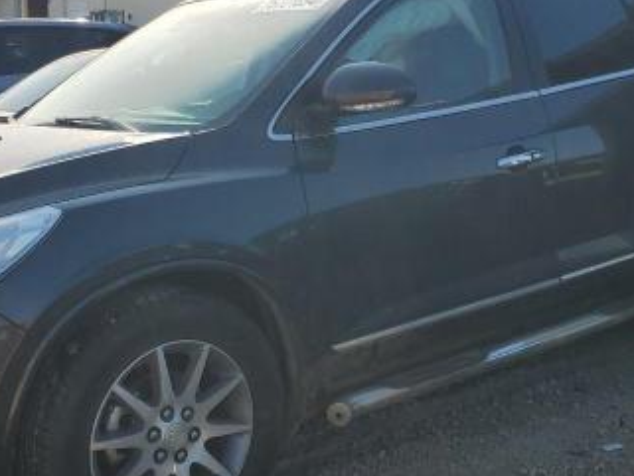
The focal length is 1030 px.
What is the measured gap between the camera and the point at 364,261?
11.2ft

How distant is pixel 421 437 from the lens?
408cm

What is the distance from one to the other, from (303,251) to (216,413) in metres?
0.58

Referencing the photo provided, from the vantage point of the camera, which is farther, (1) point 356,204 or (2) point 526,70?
(2) point 526,70

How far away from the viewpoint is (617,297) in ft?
14.5

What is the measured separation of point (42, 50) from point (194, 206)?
766 centimetres

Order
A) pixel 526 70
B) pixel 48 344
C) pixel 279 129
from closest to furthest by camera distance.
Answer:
pixel 48 344, pixel 279 129, pixel 526 70

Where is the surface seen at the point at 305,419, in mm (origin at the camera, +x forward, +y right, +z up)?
(3489, -41, -617)

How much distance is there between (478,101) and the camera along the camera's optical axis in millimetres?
3826

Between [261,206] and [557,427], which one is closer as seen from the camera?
[261,206]

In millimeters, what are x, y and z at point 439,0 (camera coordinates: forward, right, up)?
(3845, 453, 880)

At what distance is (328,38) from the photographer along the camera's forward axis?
3478 millimetres

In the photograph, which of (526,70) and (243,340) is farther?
(526,70)

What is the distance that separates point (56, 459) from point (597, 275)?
238cm

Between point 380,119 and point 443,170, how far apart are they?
299 mm

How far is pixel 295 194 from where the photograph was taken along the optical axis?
3270mm

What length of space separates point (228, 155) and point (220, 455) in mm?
938

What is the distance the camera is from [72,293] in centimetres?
280

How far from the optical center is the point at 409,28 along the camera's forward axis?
374 cm

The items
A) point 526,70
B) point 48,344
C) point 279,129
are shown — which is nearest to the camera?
point 48,344

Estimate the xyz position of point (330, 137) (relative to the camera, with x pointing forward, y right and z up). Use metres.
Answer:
(3.38, 0.04, 0.33)

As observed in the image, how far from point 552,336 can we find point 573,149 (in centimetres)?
74

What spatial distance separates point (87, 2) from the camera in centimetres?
4615
